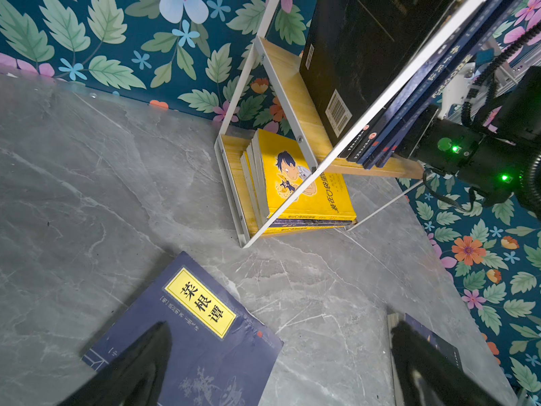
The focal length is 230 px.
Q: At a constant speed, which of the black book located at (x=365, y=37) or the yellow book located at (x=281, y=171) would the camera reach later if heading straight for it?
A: the yellow book
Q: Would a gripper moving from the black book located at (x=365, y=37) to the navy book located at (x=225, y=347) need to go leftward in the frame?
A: yes
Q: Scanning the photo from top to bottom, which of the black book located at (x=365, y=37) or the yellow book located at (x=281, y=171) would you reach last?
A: the yellow book
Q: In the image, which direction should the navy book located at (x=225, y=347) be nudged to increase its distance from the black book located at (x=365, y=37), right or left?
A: left
